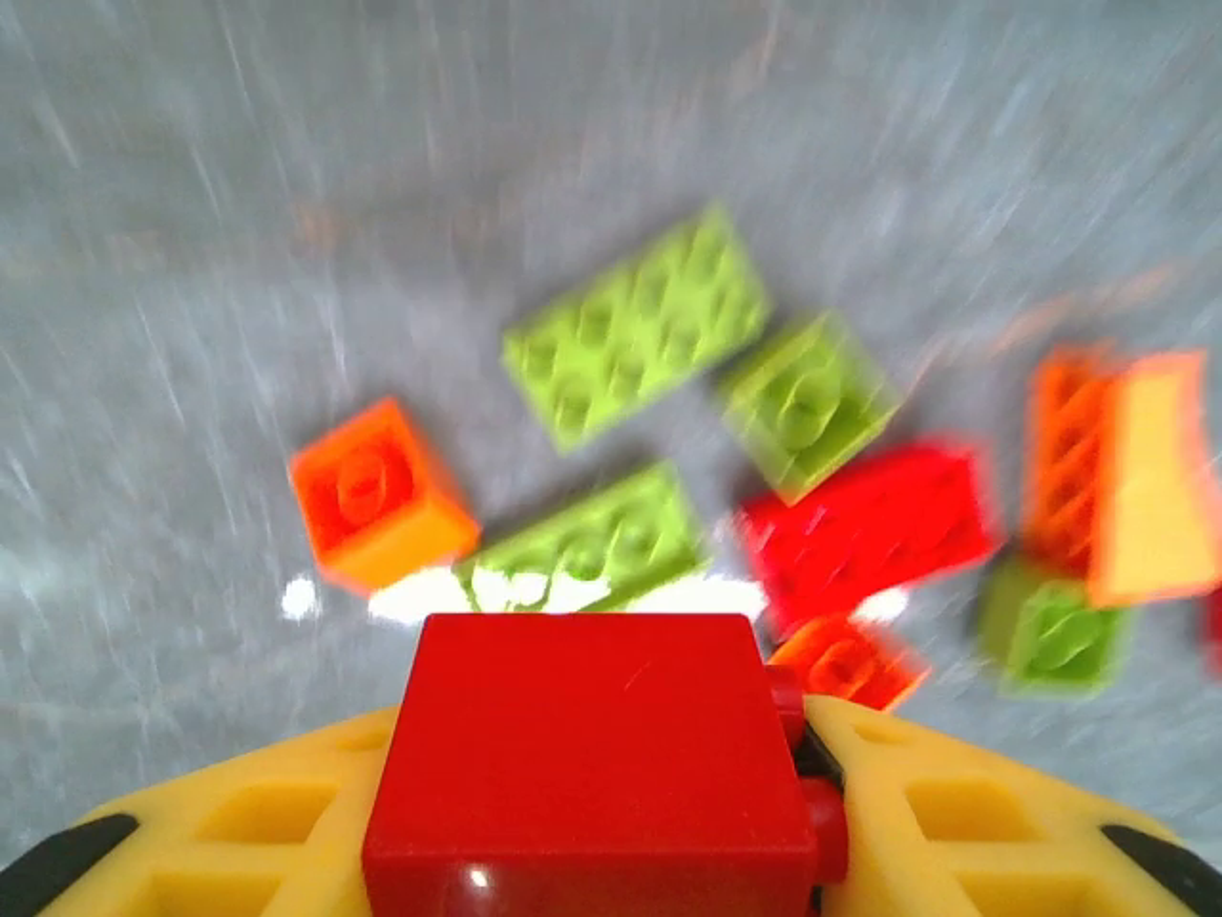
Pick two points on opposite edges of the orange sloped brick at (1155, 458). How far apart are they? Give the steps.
Physical span: about 6.6 cm
Edges: (1155, 358), (1155, 598)
Span in the image = 598 - 358 = 240 px
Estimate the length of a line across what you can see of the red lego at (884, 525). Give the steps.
Physical span: about 6.5 cm
Edges: (756, 573), (985, 489)
Span in the image = sqrt((985 - 756)^2 + (573 - 489)^2) = 244 px
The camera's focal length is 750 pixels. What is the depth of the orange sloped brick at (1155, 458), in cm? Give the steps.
Depth = focal length * physical span / span in the image = 750 * 6.6 / 240 = 20.6 cm
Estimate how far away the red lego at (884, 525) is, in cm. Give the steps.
Depth = focal length * physical span / span in the image = 750 * 6.5 / 244 = 20.0 cm
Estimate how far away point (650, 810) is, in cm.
6.3
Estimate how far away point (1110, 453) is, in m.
0.193
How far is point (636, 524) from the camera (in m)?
0.203
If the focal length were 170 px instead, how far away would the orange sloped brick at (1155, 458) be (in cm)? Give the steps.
Depth = focal length * physical span / span in the image = 170 * 6.6 / 240 = 4.7 cm
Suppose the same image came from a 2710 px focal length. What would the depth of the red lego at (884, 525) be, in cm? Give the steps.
Depth = focal length * physical span / span in the image = 2710 * 6.5 / 244 = 72.2 cm
